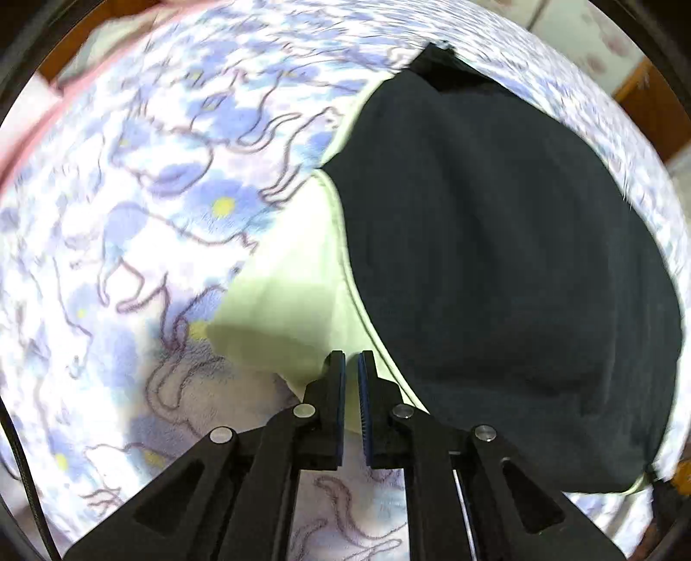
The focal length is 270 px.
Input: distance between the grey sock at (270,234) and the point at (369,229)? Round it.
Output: No grey sock visible
Input: Find the large black garment and give the pixel.
Output: (510,267)
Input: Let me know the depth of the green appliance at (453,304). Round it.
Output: Not found
